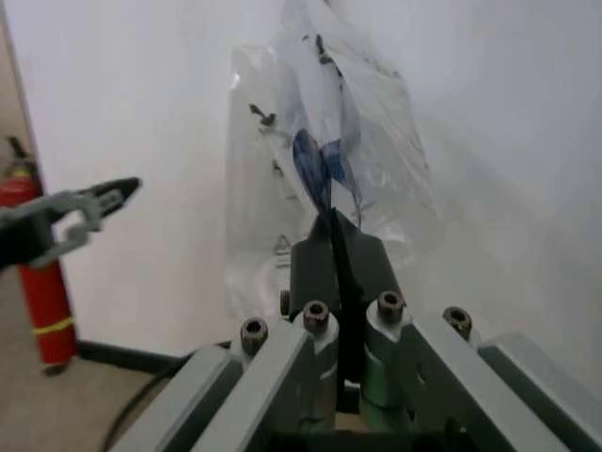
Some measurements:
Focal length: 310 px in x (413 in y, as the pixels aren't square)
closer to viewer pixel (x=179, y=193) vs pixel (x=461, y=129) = Pixel (x=461, y=129).
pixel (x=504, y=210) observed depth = 50.7 cm.
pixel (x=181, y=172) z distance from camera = 67.8 cm.
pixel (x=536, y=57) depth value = 45.8 cm.
